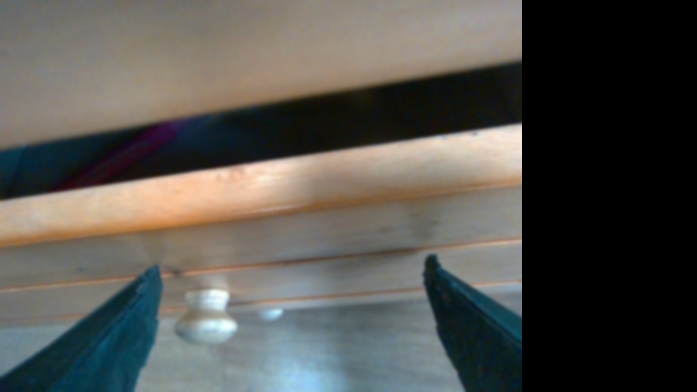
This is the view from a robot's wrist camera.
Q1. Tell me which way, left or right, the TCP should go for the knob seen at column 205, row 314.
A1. left

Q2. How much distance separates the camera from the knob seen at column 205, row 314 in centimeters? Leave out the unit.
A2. 11.0

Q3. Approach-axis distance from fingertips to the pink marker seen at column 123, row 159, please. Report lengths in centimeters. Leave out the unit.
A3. 12.9

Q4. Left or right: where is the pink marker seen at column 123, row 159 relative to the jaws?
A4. left

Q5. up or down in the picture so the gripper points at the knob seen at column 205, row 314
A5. down

